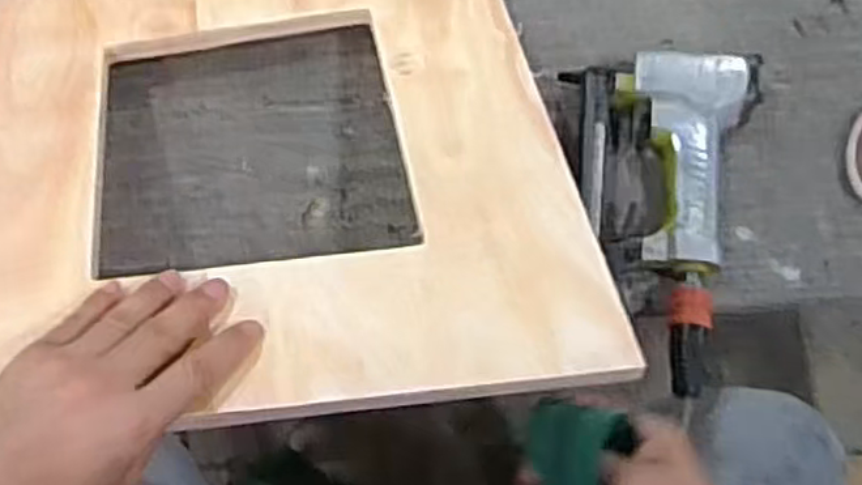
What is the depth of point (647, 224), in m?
0.621
